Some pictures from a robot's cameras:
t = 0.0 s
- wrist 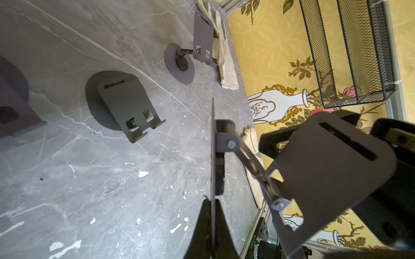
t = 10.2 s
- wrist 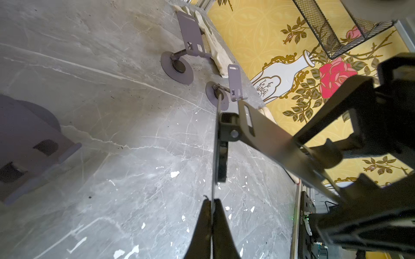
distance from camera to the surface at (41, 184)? ~5.5 inches
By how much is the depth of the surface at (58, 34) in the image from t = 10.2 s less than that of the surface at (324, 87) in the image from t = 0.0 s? 11.2 inches
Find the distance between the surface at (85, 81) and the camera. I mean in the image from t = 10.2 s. ~7.8 inches
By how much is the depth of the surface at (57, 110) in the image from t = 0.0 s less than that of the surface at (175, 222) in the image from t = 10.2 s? 1.6 inches
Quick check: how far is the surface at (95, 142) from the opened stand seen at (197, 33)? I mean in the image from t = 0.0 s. ~9.0 inches
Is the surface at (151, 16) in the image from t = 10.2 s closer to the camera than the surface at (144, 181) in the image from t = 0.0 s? nope
